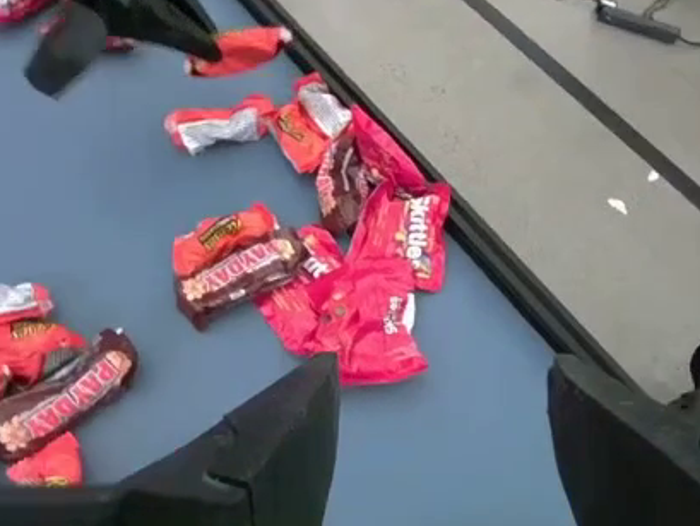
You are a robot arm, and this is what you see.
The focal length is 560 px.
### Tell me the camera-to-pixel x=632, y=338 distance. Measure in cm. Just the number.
129.1

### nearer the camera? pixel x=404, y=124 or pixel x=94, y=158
pixel x=94, y=158

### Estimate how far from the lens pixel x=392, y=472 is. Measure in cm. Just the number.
33.4

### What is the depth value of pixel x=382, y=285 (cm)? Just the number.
37.1

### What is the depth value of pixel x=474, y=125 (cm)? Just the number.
160.1

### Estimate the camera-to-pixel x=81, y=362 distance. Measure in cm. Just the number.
34.1

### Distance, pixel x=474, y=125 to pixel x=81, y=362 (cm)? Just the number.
144.0

